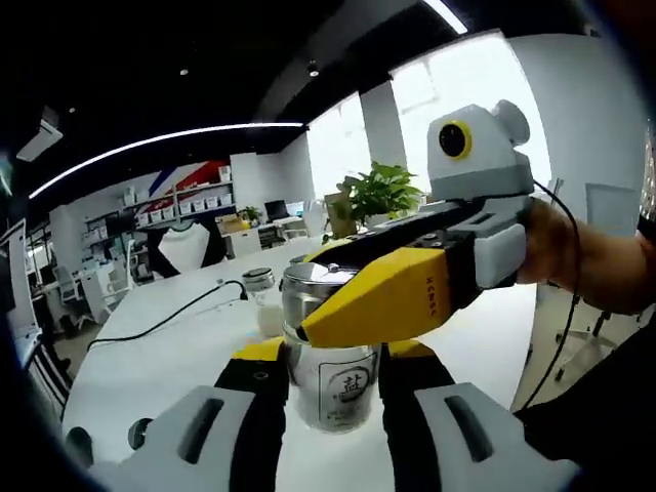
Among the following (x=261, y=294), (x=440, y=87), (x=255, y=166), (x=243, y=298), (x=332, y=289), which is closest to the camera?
(x=332, y=289)

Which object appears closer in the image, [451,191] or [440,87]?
[451,191]

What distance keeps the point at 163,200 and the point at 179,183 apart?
22.26 inches

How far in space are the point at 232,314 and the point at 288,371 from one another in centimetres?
44.1

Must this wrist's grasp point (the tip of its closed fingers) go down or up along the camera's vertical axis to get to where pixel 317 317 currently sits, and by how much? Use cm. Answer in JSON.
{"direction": "up", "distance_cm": 3.0}

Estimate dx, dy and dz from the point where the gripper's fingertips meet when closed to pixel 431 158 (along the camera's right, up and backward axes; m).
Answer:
(0.073, 0.113, -0.013)

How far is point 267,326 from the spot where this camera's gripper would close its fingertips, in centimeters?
26.2

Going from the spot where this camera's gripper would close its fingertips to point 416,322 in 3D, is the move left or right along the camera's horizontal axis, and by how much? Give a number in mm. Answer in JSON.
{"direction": "right", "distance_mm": 27}

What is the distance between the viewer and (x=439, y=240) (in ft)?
0.231

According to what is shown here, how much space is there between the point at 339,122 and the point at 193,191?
354.9cm

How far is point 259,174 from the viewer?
4.993m

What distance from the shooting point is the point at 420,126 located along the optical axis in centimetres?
219.8

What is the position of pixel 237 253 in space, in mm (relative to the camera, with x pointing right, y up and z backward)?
(-1292, -126, -2650)

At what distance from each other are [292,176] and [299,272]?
5.233 metres

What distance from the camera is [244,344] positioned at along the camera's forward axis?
332 millimetres

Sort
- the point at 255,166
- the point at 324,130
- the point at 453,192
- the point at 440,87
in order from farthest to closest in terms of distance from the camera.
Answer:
the point at 255,166 > the point at 324,130 > the point at 440,87 > the point at 453,192

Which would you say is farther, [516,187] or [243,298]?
[243,298]

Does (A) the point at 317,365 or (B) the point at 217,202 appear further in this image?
(B) the point at 217,202

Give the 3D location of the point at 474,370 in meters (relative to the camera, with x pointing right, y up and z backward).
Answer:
(0.175, -0.159, -0.194)

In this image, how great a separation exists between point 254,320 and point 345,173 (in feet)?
11.113

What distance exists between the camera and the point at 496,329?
25.0cm

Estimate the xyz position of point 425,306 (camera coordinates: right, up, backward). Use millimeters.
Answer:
(27, -18, -57)

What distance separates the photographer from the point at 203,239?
1052mm

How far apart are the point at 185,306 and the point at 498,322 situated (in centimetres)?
66.5

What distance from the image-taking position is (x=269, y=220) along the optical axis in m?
3.253

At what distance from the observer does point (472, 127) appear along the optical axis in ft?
0.316

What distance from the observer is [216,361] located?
0.926 feet
